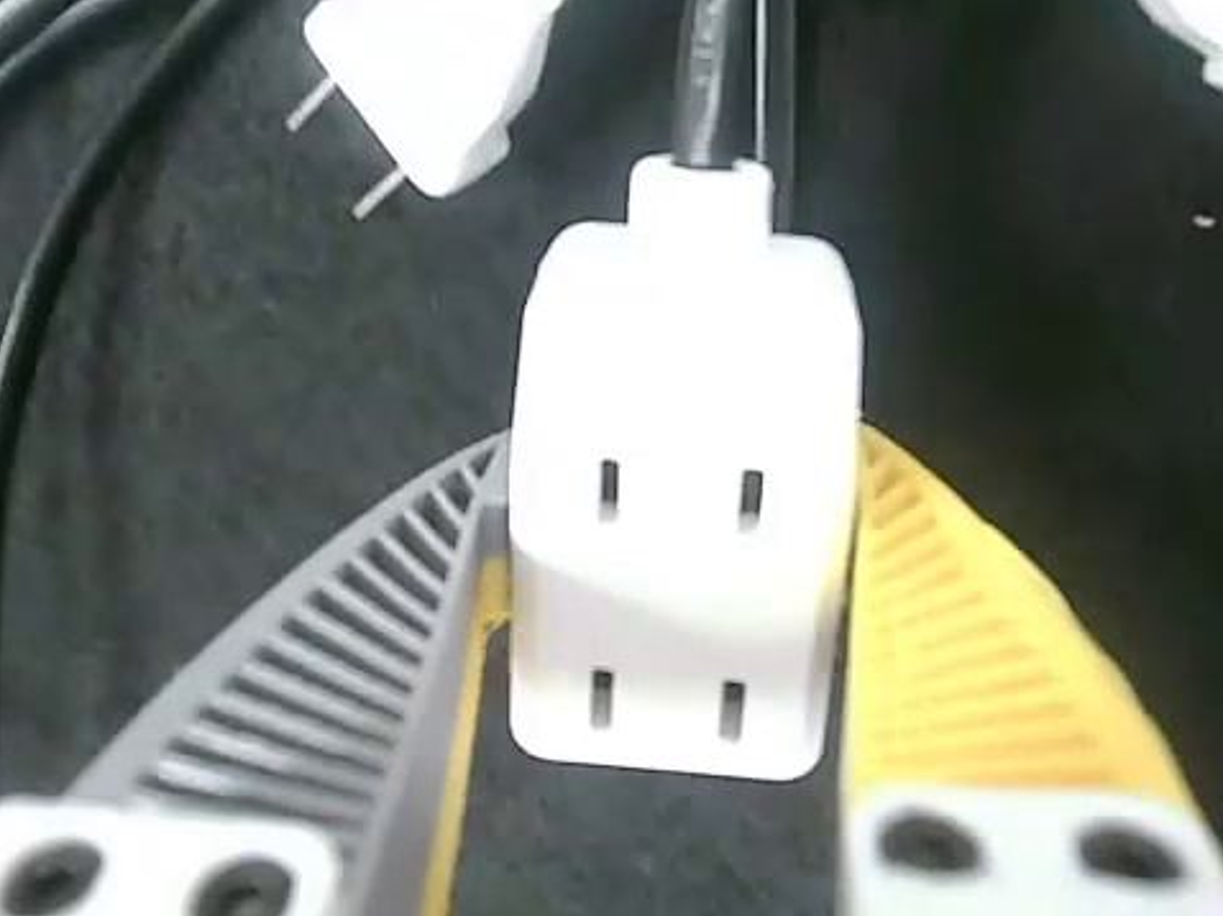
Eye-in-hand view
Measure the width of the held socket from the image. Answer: 31 millimeters
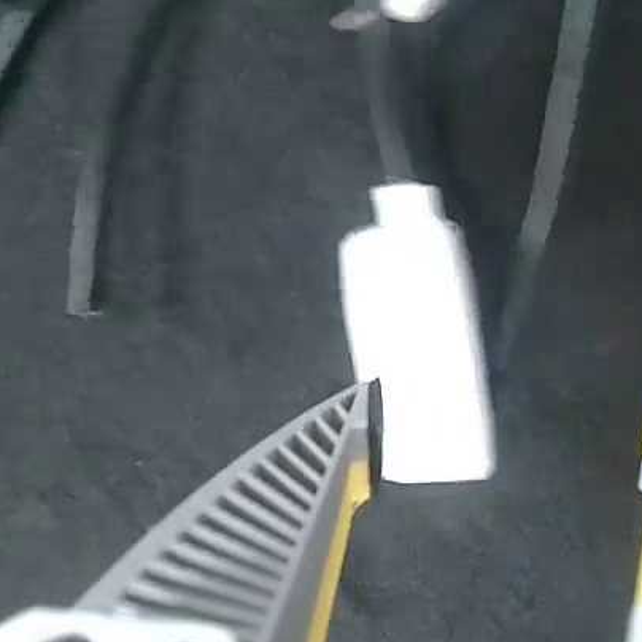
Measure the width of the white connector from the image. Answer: 24 millimeters
